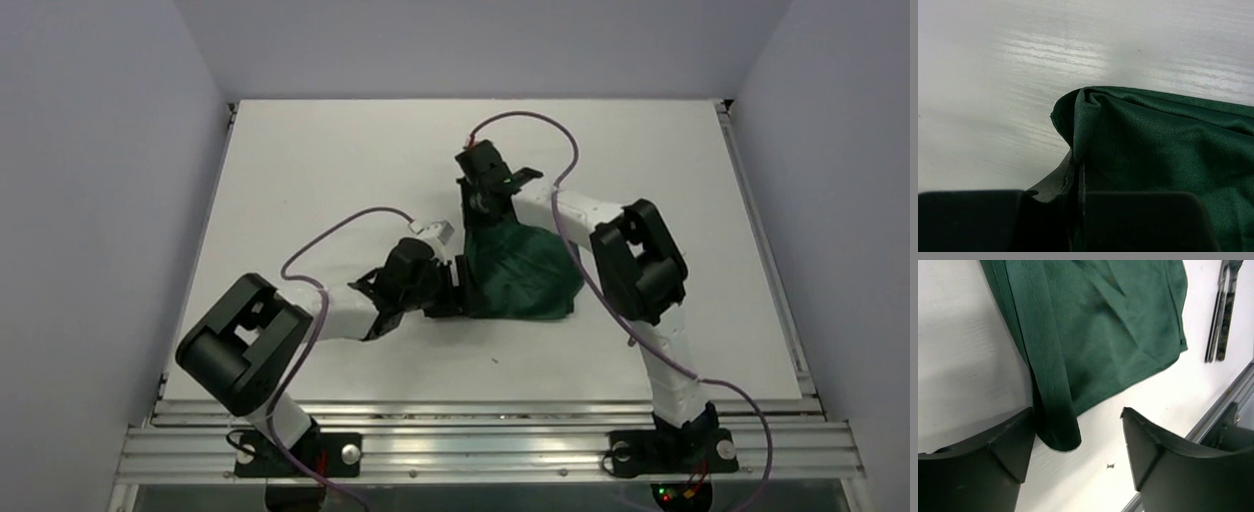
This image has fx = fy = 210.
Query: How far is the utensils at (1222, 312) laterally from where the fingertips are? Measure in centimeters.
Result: Roughly 23.1 cm to the right.
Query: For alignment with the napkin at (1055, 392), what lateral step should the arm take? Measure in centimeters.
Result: My estimate is 1.6 cm to the left.
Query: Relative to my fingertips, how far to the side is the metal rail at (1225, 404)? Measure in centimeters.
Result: 30.4 cm to the right.
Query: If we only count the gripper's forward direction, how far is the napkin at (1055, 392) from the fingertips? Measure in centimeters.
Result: Close to 0.7 cm.
